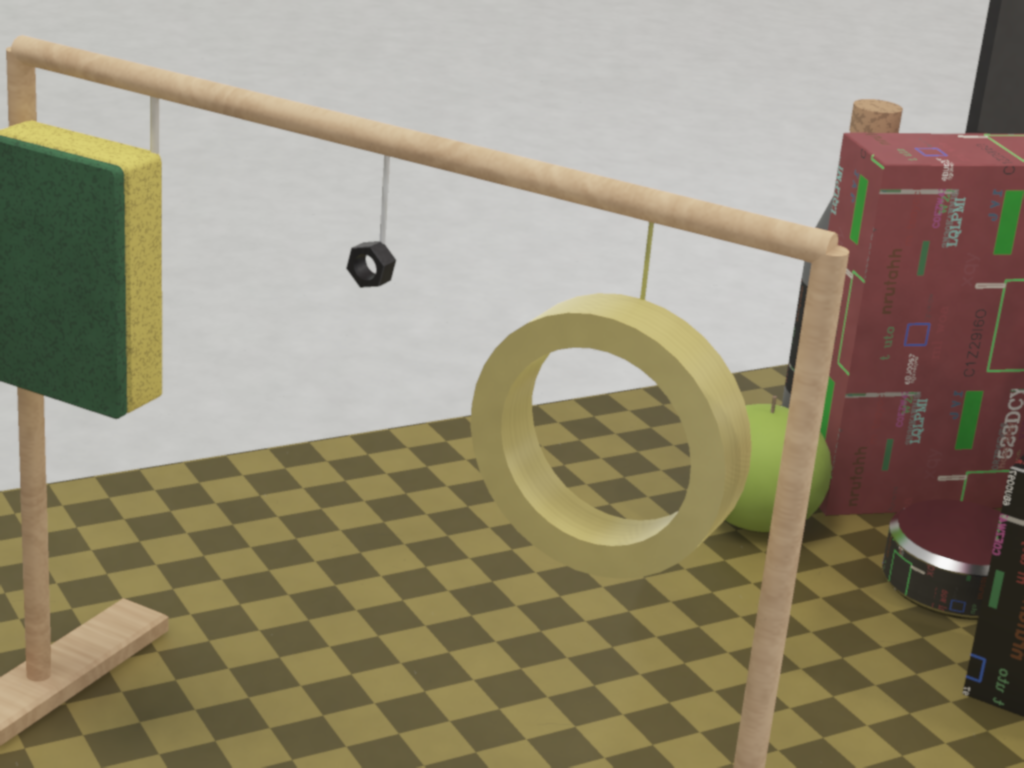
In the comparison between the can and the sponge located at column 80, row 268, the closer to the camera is the sponge.
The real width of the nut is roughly 2 cm.
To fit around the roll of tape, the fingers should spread 10 cm.
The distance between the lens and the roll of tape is 70 cm.
